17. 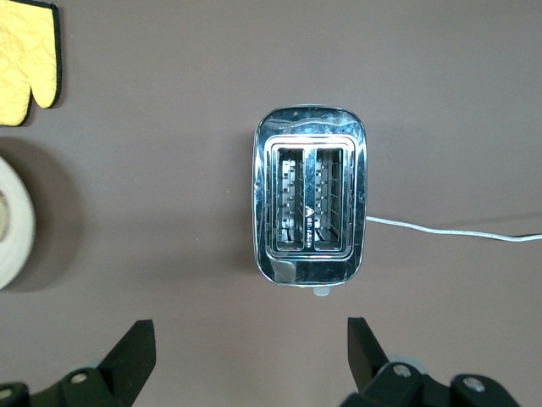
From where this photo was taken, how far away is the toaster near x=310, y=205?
about 17.4 inches
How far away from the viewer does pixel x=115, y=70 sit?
about 23.6 inches
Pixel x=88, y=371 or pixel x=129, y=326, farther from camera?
pixel x=129, y=326
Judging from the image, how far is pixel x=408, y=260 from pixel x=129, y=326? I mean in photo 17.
about 22.5 inches
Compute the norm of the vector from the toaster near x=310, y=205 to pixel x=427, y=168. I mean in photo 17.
about 11.8 inches
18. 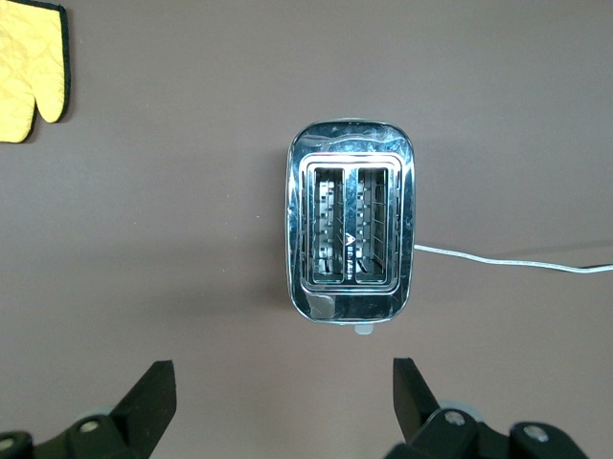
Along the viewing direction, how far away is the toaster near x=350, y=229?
about 17.4 inches
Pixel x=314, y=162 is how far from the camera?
about 16.9 inches
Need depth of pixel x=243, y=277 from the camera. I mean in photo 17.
about 25.3 inches
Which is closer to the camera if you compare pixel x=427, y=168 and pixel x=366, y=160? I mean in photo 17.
pixel x=366, y=160
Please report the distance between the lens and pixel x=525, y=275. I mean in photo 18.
about 24.7 inches
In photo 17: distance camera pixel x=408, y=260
about 24.9 inches
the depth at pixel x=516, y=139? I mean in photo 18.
about 23.6 inches
